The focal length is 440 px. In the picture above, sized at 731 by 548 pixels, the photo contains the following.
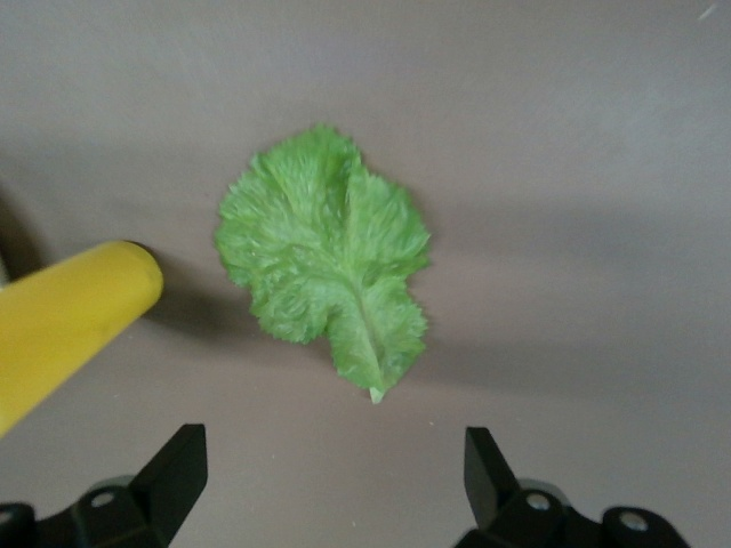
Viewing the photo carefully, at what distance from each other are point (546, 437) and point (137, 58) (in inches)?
13.61

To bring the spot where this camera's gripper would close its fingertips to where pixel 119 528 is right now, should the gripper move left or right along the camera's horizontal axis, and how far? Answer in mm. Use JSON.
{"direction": "left", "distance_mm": 44}

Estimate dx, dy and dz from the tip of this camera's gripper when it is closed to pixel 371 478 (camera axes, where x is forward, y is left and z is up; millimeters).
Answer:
(155, -13, -87)

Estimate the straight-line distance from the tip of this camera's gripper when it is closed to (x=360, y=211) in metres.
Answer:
0.119

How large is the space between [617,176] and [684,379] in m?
0.148

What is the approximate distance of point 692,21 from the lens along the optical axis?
0.747ft

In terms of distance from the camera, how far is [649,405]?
297mm

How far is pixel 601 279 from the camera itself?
0.270m

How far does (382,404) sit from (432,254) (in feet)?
0.360

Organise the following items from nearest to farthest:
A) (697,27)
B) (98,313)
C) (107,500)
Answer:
(107,500) < (98,313) < (697,27)

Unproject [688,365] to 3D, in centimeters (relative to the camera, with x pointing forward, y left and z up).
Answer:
(28.8, -21.0, -5.9)

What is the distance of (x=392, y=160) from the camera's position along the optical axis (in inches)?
9.87

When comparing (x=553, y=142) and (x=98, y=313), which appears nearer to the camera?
(x=98, y=313)

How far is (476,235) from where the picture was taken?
10.36 inches

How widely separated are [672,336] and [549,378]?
0.081 meters

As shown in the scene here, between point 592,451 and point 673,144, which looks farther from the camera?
point 592,451

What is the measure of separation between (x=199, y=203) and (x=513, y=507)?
22.7 cm

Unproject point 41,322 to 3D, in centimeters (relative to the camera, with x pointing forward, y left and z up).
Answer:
(17.4, 13.0, -1.9)

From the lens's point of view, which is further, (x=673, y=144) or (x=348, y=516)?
(x=348, y=516)

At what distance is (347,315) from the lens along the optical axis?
26.1 centimetres

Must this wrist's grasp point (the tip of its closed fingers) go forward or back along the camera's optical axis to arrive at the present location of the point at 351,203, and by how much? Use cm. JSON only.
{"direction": "forward", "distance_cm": 7.4}

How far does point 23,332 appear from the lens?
165mm

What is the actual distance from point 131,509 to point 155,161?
7.96 inches

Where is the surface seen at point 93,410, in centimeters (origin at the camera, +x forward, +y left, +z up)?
(30.4, 19.1, -9.4)

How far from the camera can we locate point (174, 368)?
0.293 m

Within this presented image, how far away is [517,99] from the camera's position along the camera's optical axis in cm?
24.0

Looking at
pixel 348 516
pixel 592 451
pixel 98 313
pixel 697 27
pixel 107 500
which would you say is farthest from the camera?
pixel 348 516
